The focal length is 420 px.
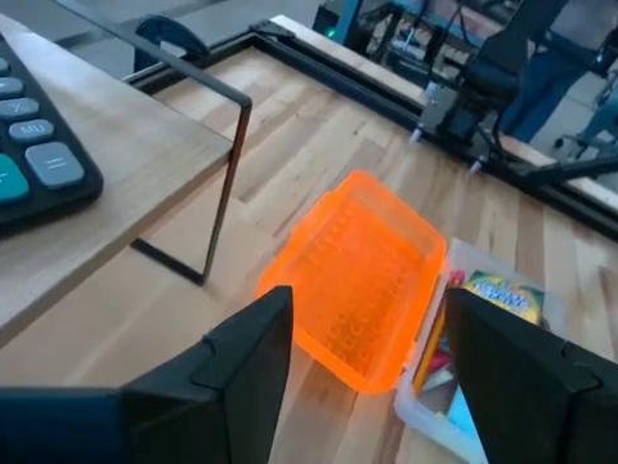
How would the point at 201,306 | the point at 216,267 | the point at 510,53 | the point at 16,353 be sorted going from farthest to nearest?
the point at 510,53
the point at 216,267
the point at 201,306
the point at 16,353

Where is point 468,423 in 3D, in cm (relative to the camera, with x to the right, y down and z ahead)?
(13.0, 15.6, 32.9)

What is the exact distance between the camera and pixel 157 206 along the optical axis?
214 mm

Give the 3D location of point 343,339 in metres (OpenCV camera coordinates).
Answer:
(0.031, 0.095, 0.366)

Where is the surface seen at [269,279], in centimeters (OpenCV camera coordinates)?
(-3.5, 4.3, 38.7)

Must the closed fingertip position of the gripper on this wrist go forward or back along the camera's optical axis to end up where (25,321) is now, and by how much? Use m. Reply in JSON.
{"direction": "forward", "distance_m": 0.056}

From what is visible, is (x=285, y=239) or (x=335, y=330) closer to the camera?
(x=335, y=330)

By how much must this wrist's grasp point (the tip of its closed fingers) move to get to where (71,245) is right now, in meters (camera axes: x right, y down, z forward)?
(-0.118, -0.014, 0.075)

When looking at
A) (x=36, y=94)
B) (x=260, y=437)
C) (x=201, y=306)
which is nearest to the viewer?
(x=260, y=437)

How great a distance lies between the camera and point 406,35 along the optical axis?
8.403 ft

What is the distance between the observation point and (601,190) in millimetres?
758

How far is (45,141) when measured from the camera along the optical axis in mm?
194

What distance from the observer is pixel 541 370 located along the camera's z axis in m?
0.062

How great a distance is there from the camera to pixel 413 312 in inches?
15.86

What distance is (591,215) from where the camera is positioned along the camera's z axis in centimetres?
64.2

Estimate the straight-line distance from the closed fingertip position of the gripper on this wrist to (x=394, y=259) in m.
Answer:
0.355

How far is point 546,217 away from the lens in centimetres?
62.6

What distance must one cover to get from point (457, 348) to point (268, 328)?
4.5 cm

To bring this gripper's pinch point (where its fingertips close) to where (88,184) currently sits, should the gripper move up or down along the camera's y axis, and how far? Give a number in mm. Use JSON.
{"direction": "up", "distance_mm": 41}

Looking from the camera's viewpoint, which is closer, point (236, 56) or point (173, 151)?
point (173, 151)

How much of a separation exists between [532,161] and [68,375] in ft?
2.380

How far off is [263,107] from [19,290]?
47.0cm

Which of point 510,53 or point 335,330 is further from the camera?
point 510,53

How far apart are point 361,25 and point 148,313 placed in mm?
2205

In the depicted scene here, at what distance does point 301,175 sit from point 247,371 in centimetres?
45.4

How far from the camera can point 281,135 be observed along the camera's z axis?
556 millimetres

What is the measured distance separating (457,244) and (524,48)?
315 millimetres
